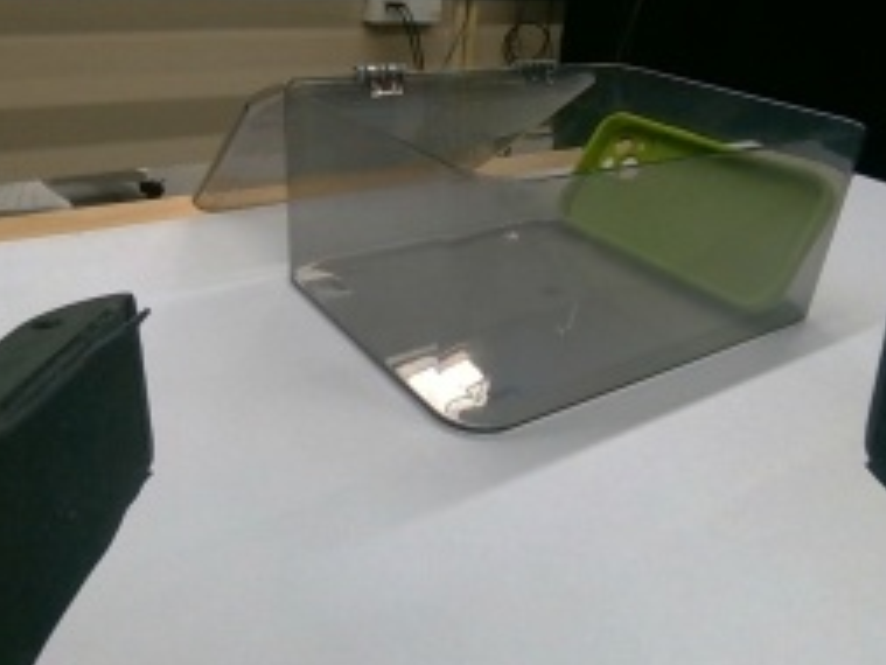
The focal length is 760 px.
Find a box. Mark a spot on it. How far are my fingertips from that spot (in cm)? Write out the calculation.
Where the fingertips would meet: pixel (497, 316), depth ≈ 11.2 cm
Box: pixel (565, 218), depth ≈ 25.2 cm
Ahead = object depth − fingertip depth = 25.2 − 11.2 = 14.0 cm
Right of the fingertips ≈ 3.6 cm
Down from the fingertips ≈ -2.4 cm
Straight-line distance = √(ahead² + right² + down²) = √(14.0² + 3.6² + (-2.4)²) = 14.7 cm
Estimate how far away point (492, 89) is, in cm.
42.5
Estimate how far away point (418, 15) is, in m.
1.610
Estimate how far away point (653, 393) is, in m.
0.309
